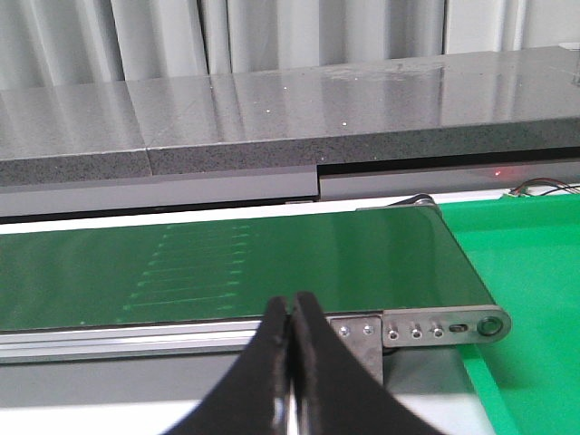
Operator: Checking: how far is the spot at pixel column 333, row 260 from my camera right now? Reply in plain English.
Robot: Its depth is about 36 centimetres.
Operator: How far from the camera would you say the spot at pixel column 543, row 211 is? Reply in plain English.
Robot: 50 centimetres or so.
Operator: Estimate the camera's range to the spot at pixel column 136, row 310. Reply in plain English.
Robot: Roughly 32 centimetres.
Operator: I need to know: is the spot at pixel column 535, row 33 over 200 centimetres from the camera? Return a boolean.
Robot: false
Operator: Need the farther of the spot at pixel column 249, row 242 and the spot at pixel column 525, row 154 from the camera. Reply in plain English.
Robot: The spot at pixel column 525, row 154, by depth.
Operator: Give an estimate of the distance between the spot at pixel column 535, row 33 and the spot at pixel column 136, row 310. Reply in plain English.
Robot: Just about 118 centimetres.
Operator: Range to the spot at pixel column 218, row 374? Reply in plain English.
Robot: About 35 centimetres.
